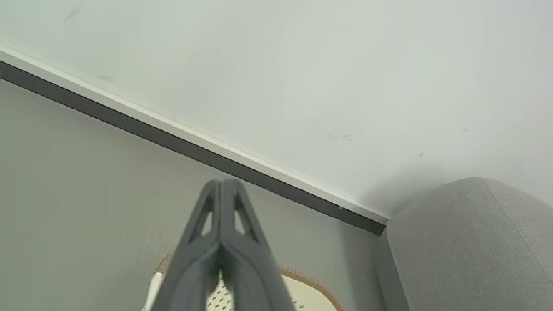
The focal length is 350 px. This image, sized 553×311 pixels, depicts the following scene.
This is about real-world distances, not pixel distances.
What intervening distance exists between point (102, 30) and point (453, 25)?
625 mm

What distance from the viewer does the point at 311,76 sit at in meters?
0.70

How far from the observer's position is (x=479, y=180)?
749 mm

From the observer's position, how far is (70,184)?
1.814 ft

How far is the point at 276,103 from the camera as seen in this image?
725 mm

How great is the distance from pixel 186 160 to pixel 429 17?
54.0cm

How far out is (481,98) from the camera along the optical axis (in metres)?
0.77

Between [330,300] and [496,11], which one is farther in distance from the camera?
[496,11]

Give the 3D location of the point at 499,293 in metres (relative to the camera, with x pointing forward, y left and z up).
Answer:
(0.574, -0.347, -0.216)

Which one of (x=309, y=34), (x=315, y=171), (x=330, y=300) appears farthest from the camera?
(x=315, y=171)

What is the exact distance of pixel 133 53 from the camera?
624mm

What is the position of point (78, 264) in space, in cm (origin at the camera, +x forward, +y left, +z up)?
(47.1, 29.9, -16.6)

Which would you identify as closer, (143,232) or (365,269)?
(143,232)

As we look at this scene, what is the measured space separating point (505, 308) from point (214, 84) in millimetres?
613

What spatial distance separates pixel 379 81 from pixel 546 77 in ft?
1.08

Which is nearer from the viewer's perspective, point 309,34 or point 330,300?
point 330,300

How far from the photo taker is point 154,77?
658 millimetres

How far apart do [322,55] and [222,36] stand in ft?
0.62

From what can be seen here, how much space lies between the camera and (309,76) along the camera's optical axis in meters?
0.70

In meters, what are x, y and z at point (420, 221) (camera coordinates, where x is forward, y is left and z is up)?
(0.758, -0.295, -0.139)

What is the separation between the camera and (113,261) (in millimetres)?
510

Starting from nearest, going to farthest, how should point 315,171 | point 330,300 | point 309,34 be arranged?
point 330,300
point 309,34
point 315,171

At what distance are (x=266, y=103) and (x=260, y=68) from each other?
7.5cm
